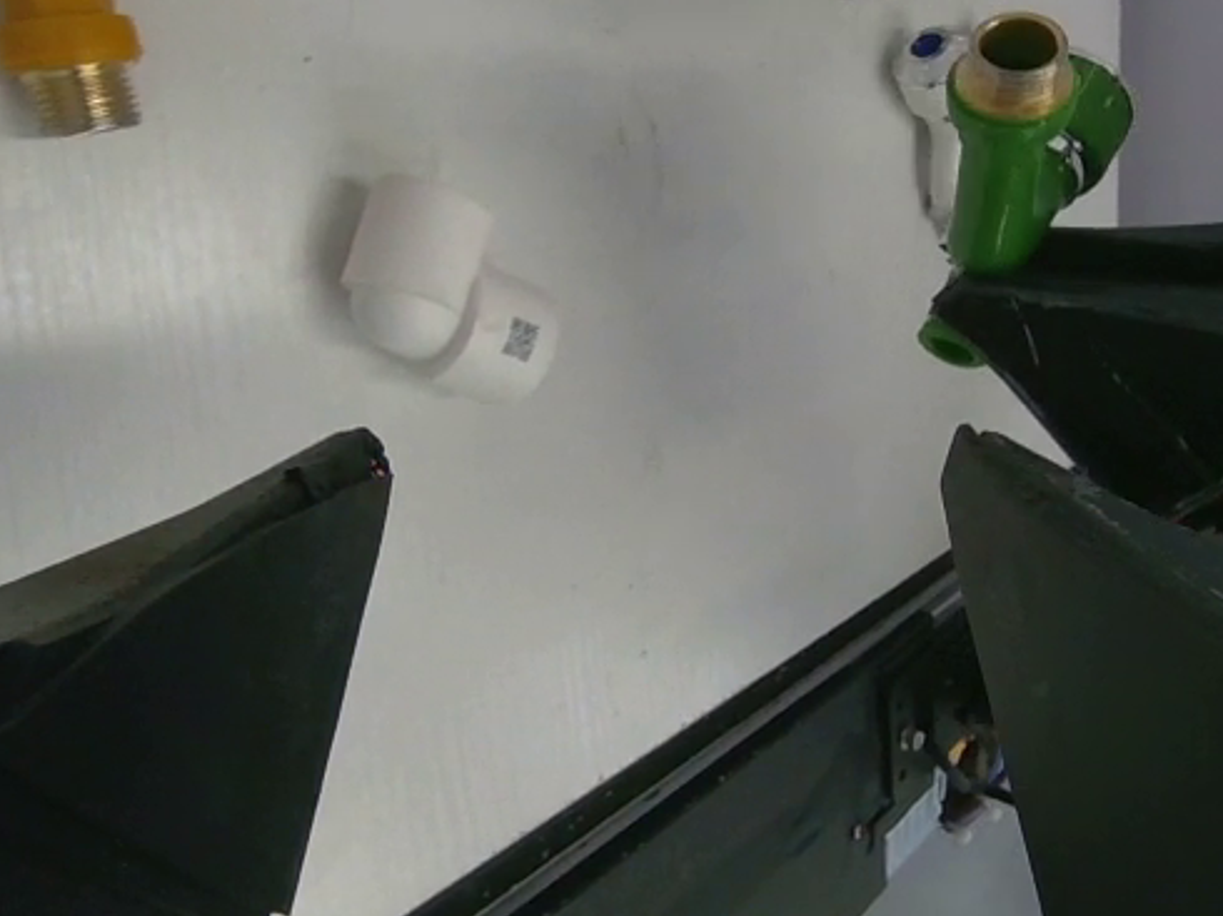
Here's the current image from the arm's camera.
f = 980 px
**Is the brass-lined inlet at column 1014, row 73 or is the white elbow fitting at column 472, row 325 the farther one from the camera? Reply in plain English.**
Between the brass-lined inlet at column 1014, row 73 and the white elbow fitting at column 472, row 325, the one lying at greater depth is the white elbow fitting.

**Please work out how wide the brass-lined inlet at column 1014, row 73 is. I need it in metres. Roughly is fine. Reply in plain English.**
The brass-lined inlet at column 1014, row 73 measures 0.02 m across.

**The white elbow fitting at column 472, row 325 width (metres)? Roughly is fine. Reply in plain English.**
The white elbow fitting at column 472, row 325 measures 0.06 m across.

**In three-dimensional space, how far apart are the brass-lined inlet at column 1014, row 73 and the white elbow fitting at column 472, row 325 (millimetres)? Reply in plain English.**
As the crow flies, the brass-lined inlet at column 1014, row 73 to the white elbow fitting at column 472, row 325 is 144 mm.

